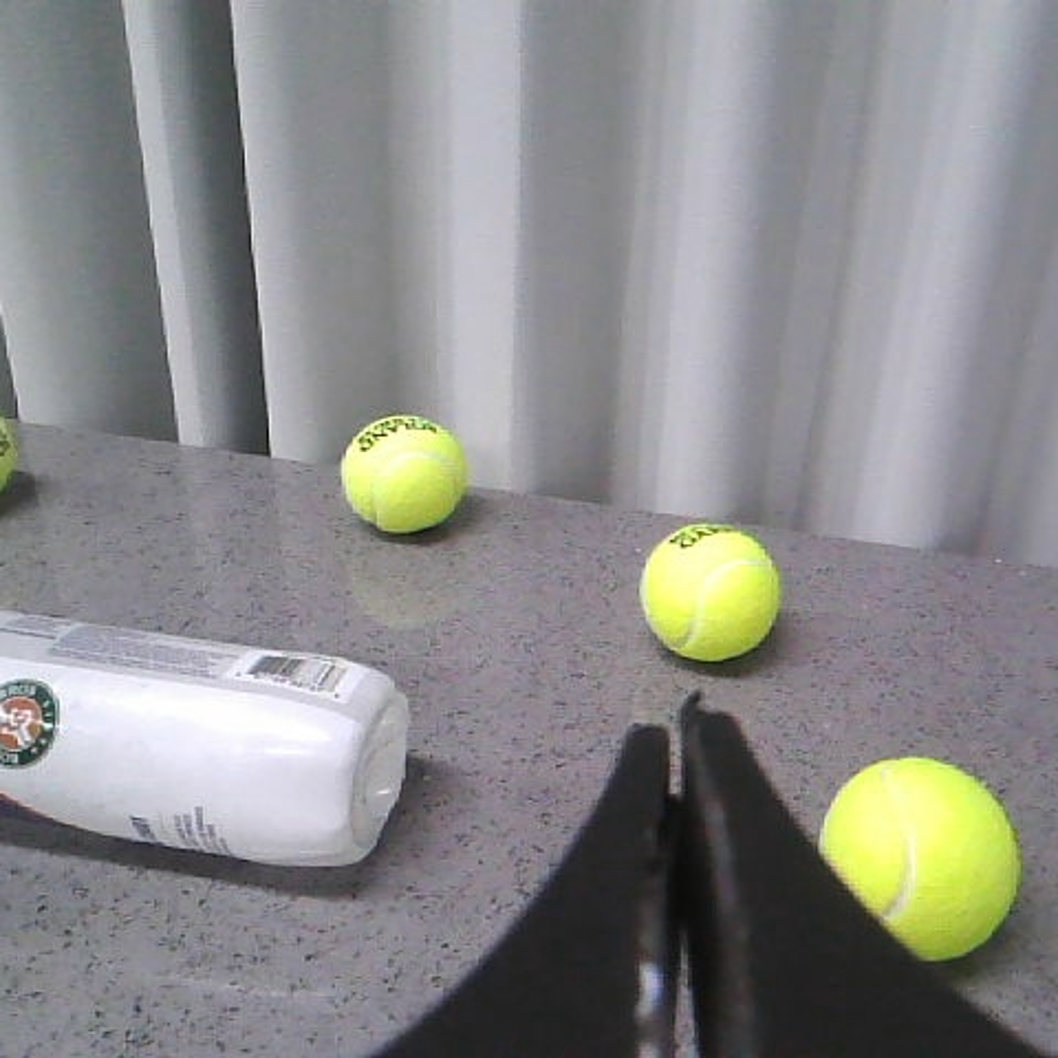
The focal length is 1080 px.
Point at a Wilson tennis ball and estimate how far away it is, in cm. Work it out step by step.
Position in the image: (402, 468)
Endpoints: (342, 473), (466, 473)
Size in the image = 466 − 342 = 124 px
Physical size ≈ 6.7 cm
Depth = focal length × physical size / size in the image = 1080 × 6.7 / 124 = 58.4 cm
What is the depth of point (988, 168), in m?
0.574
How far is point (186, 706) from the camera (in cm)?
36.9
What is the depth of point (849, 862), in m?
0.365
